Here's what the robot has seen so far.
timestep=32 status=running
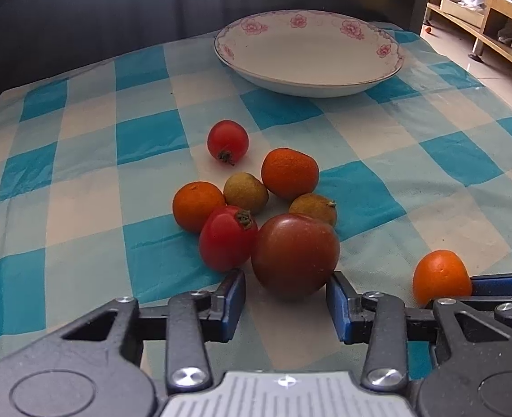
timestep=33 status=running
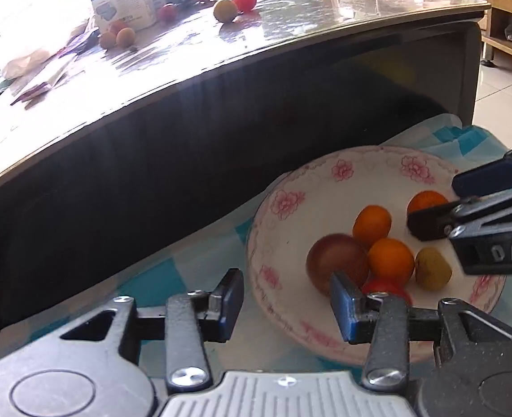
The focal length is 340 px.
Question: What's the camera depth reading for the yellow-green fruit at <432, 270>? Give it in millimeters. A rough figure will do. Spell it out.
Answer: One hundred eighty-seven millimetres

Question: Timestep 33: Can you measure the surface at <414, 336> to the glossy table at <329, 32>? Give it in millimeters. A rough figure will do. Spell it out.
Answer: One hundred ninety-two millimetres

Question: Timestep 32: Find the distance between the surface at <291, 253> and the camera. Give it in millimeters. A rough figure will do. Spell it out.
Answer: One hundred thirty-three millimetres

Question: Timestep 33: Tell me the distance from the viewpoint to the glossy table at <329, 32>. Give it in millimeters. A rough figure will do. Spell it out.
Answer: One hundred ninety-eight millimetres

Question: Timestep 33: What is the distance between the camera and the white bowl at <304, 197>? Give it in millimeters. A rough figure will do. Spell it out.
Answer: Two hundred sixty-nine millimetres

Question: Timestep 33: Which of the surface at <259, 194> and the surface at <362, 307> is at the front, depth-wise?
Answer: The surface at <362, 307>

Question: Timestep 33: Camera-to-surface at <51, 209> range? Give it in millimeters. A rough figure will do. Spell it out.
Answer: Two hundred five millimetres

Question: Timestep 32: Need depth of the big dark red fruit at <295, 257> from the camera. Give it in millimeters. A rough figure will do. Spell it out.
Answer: One hundred thirty-three millimetres

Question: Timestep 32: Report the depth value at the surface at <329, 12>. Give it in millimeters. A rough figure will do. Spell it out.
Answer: Three hundred thirty-four millimetres

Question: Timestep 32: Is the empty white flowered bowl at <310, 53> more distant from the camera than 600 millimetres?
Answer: No

